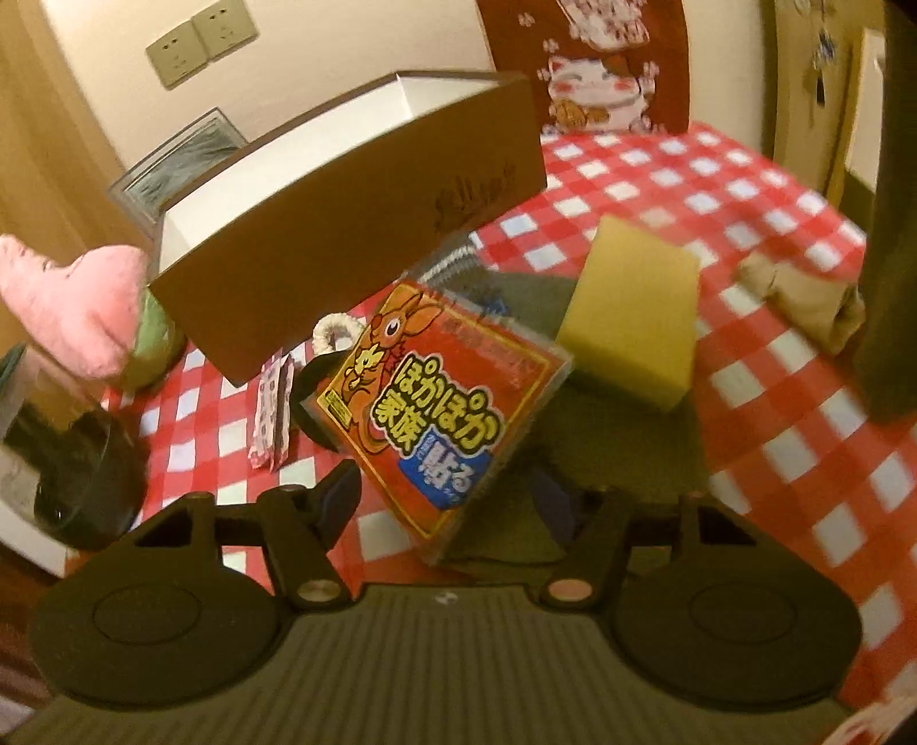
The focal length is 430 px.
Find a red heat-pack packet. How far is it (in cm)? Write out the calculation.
Location: (436, 402)
Edge pixels: (374, 480), (490, 315)
Size in pixels = √((490 − 374)² + (480 − 315)²) = 202 px
True size ≈ 10.4 cm
Depth = focal length × true size / size in pixels = 430 × 10.4 / 202 = 22.1 cm
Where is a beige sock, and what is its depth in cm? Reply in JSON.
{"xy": [803, 298], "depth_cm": 20.1}
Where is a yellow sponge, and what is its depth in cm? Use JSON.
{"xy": [631, 321], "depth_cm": 19.7}
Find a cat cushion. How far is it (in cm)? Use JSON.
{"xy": [590, 74], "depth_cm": 38.2}
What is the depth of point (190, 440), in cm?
30.5
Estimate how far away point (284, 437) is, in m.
0.266
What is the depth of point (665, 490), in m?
0.175
